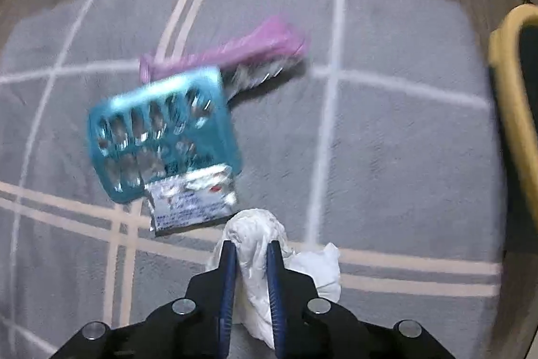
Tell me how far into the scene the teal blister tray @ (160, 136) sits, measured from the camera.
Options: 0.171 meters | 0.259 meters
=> 0.171 meters
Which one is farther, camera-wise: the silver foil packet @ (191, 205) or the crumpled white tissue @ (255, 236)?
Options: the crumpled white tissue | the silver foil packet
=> the silver foil packet
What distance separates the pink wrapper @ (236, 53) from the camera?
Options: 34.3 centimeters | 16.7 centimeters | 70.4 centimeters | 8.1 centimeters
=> 16.7 centimeters
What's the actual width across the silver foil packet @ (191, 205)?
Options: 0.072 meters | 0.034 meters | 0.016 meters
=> 0.034 meters
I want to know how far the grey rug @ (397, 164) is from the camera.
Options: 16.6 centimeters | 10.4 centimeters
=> 16.6 centimeters
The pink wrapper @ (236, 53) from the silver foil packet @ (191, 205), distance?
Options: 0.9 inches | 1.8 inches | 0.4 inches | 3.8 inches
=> 3.8 inches
